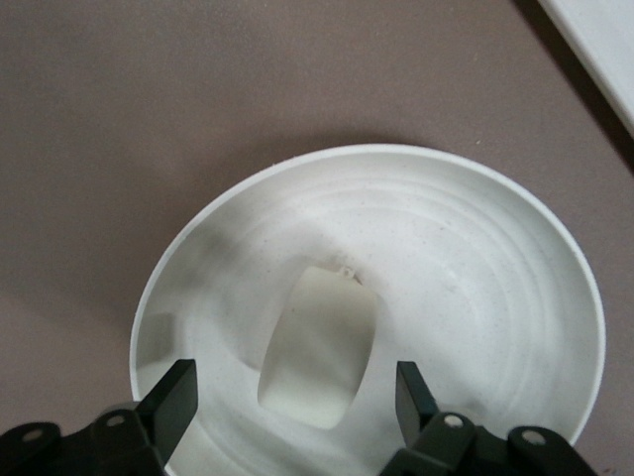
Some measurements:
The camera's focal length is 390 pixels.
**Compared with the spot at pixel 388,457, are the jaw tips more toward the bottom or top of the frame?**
Top

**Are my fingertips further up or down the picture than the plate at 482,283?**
Down

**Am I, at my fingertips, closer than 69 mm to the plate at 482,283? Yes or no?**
No

